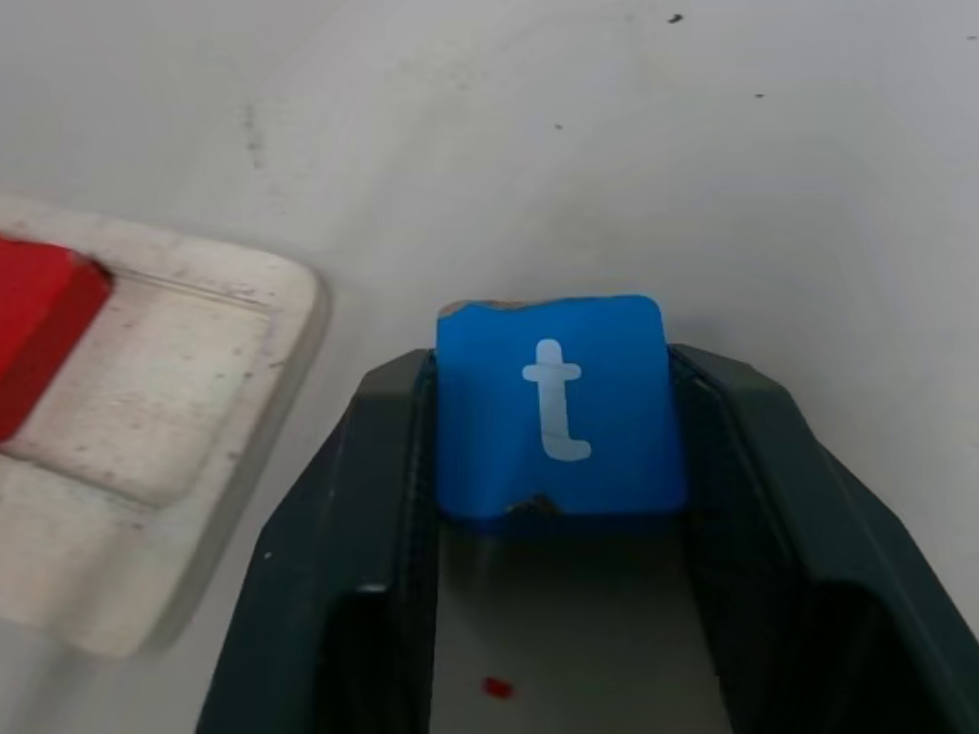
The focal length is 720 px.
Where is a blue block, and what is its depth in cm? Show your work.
Location: (556, 411)
Edges: (553, 301), (563, 515)
Size in pixels = sqrt((563 - 553)**2 + (515 - 301)**2) = 214 px
True size ~ 2.8 cm
Distance = focal length * true size / size in pixels = 720 * 2.8 / 214 = 9.4 cm
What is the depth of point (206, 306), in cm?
11.6
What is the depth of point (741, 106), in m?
0.129
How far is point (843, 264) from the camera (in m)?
0.111
